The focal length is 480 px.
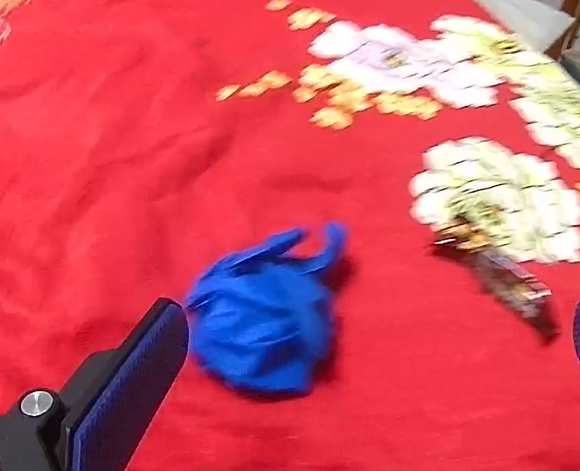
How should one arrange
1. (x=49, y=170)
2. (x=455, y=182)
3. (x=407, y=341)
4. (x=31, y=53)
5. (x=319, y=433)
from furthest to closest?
(x=31, y=53) > (x=455, y=182) > (x=49, y=170) > (x=407, y=341) > (x=319, y=433)

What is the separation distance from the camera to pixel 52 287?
0.189m

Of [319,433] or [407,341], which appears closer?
[319,433]

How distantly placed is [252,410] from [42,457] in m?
0.112

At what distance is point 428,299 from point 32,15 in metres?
0.452

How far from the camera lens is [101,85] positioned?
0.968 feet

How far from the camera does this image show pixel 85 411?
0.076 metres

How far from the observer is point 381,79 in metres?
0.347

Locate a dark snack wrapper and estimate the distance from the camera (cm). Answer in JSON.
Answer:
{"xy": [499, 275], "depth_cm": 21.0}

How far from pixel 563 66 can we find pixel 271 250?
1.755m

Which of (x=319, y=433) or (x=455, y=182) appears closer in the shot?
(x=319, y=433)

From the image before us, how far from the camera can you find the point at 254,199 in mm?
242

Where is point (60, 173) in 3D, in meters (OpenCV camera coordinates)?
(-0.126, -0.029, 0.238)

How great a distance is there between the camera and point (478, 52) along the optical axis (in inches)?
16.79

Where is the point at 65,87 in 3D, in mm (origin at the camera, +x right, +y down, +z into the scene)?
(-160, -96, 293)

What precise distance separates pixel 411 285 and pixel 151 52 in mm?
258

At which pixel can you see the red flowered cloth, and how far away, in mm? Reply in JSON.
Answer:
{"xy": [143, 148], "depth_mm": 253}

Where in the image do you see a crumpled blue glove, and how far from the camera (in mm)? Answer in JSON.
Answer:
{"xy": [263, 322], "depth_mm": 170}

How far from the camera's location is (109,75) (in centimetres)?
30.7

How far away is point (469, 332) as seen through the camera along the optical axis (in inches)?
7.81
